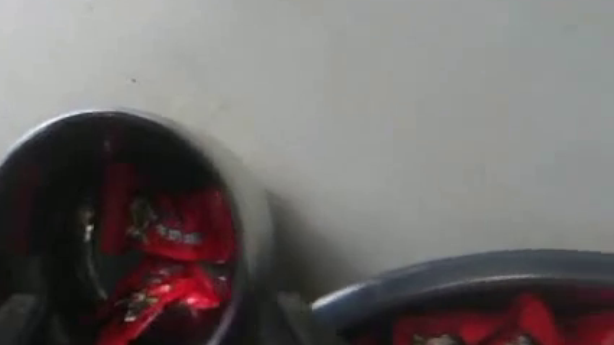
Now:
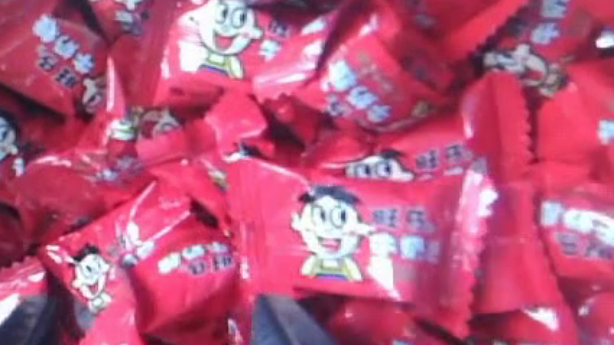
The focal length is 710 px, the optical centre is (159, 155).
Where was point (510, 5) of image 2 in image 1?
out of view
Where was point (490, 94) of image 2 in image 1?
out of view
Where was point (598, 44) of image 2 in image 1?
out of view
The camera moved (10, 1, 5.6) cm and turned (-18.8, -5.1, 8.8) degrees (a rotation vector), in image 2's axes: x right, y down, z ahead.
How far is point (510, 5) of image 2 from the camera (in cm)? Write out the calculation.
In image 1: out of view, so can't triangulate
Estimated depth ≈ 11.3 cm
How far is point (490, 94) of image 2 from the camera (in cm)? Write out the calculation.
In image 1: out of view, so can't triangulate
Estimated depth ≈ 12.6 cm
